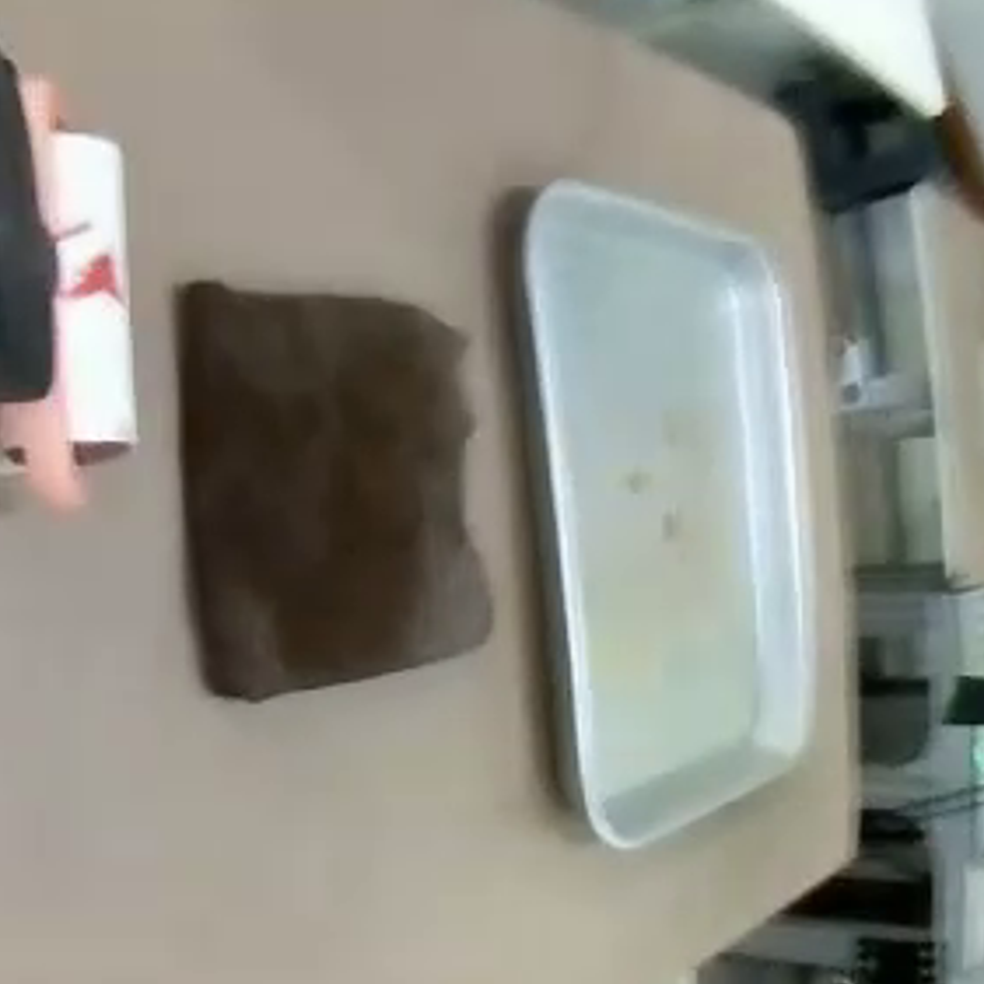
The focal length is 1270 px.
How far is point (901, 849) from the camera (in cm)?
188.6
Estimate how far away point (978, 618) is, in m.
1.782
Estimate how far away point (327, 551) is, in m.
0.523
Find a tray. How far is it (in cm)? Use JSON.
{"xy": [670, 527], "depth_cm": 74.3}
